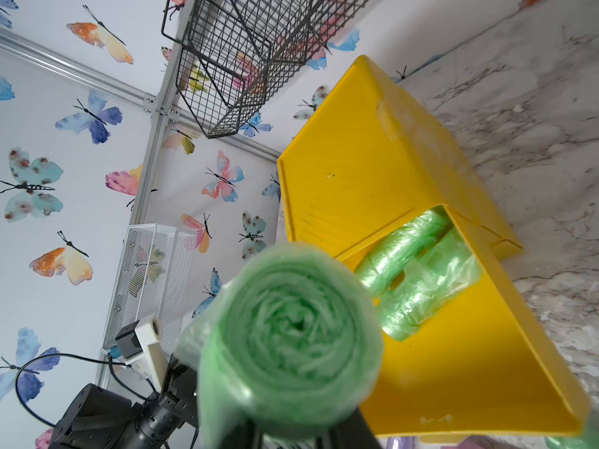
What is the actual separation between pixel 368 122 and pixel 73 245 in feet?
2.23

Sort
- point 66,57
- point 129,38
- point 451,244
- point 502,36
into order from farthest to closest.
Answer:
point 66,57 > point 129,38 > point 502,36 > point 451,244

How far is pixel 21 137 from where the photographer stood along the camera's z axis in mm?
502

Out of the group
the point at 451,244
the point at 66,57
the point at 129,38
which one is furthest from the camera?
the point at 66,57

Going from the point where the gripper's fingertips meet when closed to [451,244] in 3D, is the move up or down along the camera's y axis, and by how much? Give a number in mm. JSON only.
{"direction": "up", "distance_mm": 35}

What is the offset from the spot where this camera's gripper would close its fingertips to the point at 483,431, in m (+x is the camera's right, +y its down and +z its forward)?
(0.115, 0.065, 0.063)

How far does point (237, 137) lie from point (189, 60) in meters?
0.32

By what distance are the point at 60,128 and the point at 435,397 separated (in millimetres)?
822

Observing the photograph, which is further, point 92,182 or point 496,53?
point 92,182

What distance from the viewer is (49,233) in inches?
20.78

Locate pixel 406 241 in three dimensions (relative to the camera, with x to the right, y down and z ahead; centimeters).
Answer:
(10.1, 1.5, 24.8)

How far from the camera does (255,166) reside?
0.85 metres

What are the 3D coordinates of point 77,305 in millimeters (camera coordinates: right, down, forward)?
(-519, 176, 550)

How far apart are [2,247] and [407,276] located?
0.76 metres

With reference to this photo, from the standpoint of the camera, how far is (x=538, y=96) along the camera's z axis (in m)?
0.35

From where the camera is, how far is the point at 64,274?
0.54m

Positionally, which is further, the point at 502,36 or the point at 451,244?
the point at 502,36

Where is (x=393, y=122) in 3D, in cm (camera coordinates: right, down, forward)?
(8.7, -9.0, 24.2)

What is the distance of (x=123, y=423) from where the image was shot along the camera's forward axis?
29.8 centimetres

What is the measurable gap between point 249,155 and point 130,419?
0.70m

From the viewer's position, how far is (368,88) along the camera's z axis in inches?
10.77

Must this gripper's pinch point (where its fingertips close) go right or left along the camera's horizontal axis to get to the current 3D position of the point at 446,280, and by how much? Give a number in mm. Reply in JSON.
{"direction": "right", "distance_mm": 125}

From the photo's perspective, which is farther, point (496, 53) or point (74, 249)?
point (74, 249)

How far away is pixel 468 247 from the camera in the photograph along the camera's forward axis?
20.2cm

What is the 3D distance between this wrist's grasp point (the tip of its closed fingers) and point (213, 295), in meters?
0.72

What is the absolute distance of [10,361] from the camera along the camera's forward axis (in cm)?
48.3

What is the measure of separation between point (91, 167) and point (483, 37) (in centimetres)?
82.9
